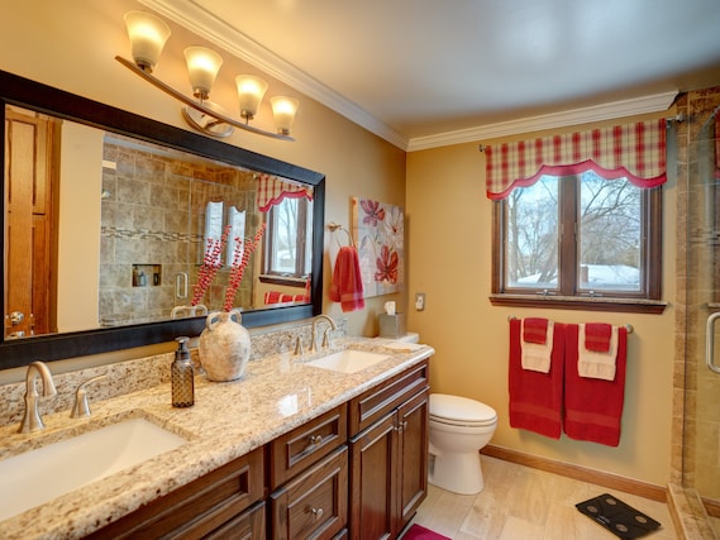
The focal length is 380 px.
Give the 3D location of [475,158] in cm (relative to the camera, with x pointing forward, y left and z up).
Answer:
(286, -85, 82)

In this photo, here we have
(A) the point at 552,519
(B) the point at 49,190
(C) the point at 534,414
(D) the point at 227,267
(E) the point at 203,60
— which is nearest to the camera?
(B) the point at 49,190

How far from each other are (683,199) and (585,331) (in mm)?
929

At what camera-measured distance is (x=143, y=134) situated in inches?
52.6

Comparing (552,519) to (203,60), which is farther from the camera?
(552,519)

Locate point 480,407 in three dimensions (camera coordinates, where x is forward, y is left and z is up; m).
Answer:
(2.40, -0.74, -0.85)

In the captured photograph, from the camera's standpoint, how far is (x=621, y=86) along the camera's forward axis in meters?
2.17

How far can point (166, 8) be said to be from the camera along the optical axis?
1411 millimetres

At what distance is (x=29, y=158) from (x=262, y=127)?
37.6 inches

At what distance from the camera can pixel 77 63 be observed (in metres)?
1.18

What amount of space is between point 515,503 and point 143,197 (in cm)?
247

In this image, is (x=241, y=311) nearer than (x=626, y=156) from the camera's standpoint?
Yes

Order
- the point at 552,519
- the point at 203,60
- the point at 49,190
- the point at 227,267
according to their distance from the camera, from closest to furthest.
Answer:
the point at 49,190 → the point at 203,60 → the point at 227,267 → the point at 552,519

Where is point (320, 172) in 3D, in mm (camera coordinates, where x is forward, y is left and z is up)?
(2193, 226, 557)

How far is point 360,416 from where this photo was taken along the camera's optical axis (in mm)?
1500

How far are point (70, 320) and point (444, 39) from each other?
182cm

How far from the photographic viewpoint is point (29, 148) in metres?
1.08

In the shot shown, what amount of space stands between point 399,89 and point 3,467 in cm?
226

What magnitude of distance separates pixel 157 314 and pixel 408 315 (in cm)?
210

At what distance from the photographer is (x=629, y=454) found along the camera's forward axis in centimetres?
238

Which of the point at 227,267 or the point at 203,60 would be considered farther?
the point at 227,267

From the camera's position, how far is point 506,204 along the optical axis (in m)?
2.77

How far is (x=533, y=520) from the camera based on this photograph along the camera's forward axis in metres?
2.09
